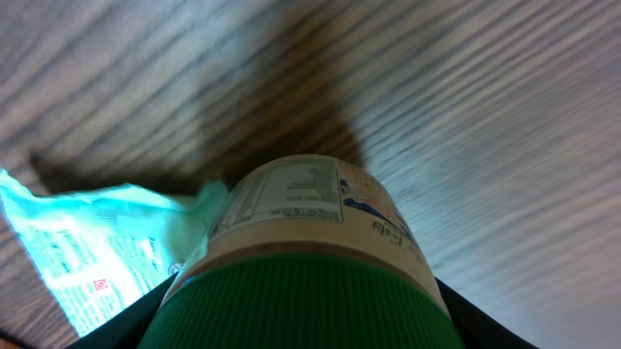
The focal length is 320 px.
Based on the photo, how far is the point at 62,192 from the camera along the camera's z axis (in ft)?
0.421

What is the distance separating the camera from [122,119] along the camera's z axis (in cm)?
11.6

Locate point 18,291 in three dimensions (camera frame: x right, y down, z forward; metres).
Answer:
(-0.142, 0.058, 0.153)

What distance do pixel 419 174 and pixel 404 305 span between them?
0.080 m

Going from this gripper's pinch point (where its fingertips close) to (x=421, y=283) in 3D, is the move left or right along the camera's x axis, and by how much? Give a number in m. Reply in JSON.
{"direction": "right", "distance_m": 0.026}

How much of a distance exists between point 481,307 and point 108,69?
0.686 ft

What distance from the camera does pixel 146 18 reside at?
0.101 m

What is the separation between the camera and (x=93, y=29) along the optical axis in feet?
0.332

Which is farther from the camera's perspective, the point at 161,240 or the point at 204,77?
the point at 161,240

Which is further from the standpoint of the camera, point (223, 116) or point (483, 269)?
point (483, 269)

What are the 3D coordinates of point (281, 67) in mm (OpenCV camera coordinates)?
(-9, -37, 109)

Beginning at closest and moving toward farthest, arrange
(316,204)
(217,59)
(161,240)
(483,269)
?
(316,204) < (217,59) < (161,240) < (483,269)

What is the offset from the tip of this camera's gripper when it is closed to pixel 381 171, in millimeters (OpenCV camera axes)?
(31, -36, 35)

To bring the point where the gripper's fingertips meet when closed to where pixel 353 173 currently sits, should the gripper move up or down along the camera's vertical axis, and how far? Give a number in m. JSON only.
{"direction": "up", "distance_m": 0.035}

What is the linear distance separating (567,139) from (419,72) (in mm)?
71

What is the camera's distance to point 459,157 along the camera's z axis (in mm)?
129

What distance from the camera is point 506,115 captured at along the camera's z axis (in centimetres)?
12.1

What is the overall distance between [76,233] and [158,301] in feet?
0.274

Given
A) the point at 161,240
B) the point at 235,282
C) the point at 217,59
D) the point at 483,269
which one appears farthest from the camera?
the point at 483,269

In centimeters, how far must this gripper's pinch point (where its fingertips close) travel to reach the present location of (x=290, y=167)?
3.9

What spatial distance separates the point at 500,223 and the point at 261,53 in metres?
0.129

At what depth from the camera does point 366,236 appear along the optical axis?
7.5cm

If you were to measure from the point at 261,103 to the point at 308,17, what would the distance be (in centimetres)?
3.3

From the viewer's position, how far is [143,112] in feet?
0.377

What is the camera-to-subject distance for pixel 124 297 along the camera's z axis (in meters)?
0.143

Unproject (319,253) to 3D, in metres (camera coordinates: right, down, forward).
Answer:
(0.003, 0.017, 0.066)

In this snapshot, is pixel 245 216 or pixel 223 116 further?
pixel 223 116
